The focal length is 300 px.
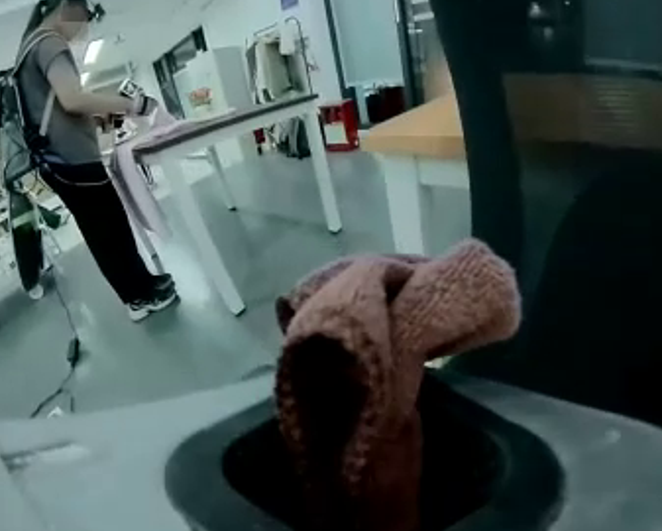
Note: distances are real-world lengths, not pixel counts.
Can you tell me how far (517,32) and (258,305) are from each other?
1.260m

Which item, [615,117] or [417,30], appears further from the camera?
[417,30]

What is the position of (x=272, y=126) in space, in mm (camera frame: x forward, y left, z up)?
(3245, 727, 1600)

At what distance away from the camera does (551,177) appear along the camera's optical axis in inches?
6.53

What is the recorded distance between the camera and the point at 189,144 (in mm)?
881

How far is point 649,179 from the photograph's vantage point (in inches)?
4.92

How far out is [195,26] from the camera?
3.518 m

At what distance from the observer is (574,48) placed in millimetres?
122

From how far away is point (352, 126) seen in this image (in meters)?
2.788

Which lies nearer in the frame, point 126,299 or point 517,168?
point 517,168

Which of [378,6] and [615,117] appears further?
[378,6]

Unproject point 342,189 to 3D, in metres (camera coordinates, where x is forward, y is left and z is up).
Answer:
(2.070, -0.079, 0.538)

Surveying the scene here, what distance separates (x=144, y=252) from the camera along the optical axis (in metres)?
1.954

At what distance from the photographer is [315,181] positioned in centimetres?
231.3

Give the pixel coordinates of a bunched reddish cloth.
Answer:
(399, 311)

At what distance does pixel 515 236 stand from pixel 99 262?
1.647 m

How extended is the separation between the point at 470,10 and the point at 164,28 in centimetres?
562.4

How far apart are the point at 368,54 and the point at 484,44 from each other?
315.2 centimetres
